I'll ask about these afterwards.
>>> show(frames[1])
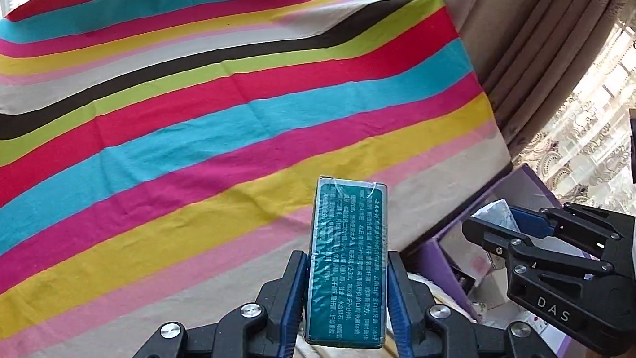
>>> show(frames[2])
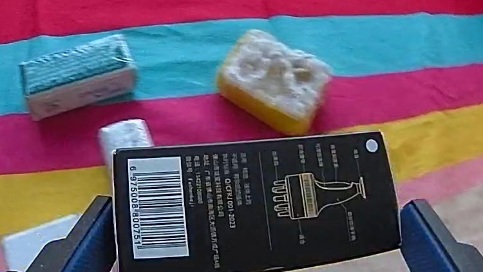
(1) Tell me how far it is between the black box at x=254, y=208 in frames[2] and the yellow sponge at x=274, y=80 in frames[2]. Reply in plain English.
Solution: They're about 0.141 m apart.
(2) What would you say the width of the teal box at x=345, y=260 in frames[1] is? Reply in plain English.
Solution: 0.030 m or so.
